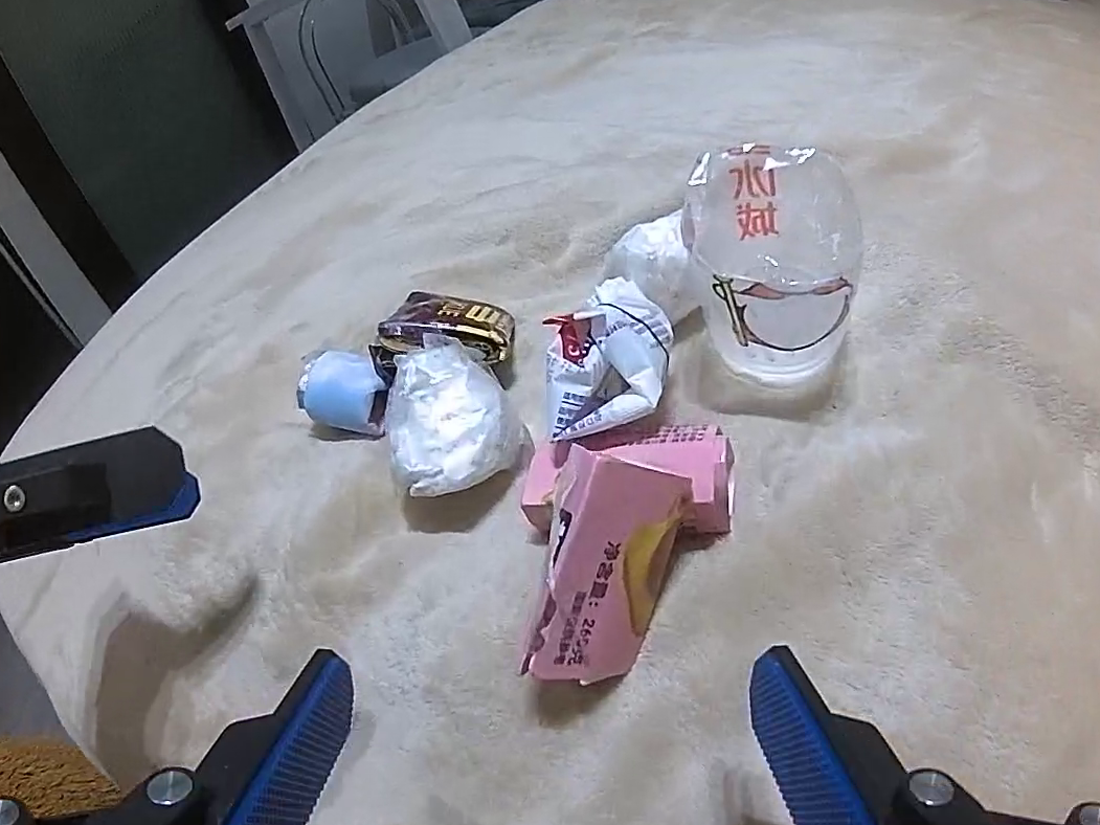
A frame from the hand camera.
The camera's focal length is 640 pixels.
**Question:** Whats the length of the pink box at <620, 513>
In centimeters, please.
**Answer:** 6.1cm.

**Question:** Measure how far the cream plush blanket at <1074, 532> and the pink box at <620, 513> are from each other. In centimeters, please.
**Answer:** 15.6cm.

